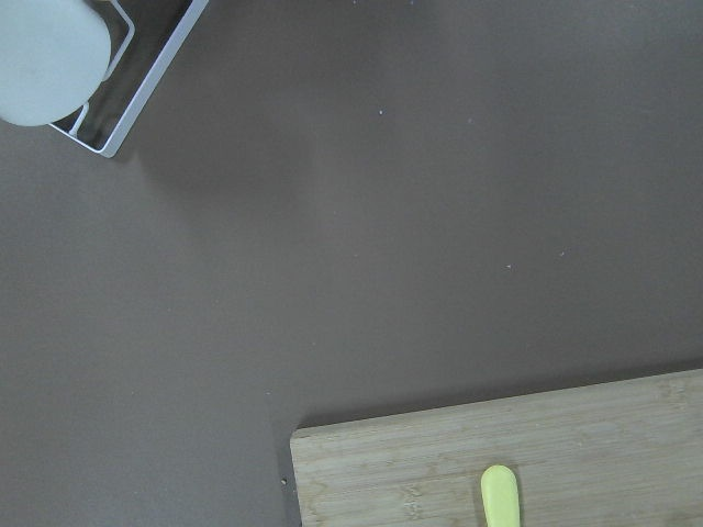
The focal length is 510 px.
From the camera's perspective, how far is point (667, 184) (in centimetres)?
33.9

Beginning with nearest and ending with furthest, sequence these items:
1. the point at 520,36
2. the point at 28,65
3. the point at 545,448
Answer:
the point at 28,65, the point at 545,448, the point at 520,36

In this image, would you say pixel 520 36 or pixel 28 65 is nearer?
pixel 28 65

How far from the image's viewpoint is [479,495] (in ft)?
1.059

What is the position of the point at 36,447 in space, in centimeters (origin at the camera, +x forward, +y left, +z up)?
(35.2, 21.8, -12.5)

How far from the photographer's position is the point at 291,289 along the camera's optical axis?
0.347 meters

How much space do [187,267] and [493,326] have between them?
211 mm

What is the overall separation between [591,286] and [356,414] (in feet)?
0.586

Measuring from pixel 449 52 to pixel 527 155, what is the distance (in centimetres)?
8.8

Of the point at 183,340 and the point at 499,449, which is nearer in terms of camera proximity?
the point at 499,449

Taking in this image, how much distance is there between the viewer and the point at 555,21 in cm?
34.3

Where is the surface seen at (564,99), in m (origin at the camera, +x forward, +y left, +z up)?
(0.342, -0.142, 0.112)

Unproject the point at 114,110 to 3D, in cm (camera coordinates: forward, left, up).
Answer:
(34.8, 16.2, 10.7)

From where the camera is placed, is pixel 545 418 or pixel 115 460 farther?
pixel 115 460

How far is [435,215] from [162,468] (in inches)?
9.97

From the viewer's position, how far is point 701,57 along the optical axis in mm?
339

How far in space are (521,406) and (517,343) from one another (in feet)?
0.136

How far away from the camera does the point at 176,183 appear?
35.1cm

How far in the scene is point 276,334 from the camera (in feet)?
1.138

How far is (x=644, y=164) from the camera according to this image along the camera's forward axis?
1.114 feet

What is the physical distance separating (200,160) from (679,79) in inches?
12.88

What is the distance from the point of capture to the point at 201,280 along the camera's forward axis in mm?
349

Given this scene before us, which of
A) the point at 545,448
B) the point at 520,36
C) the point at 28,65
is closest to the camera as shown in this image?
the point at 28,65
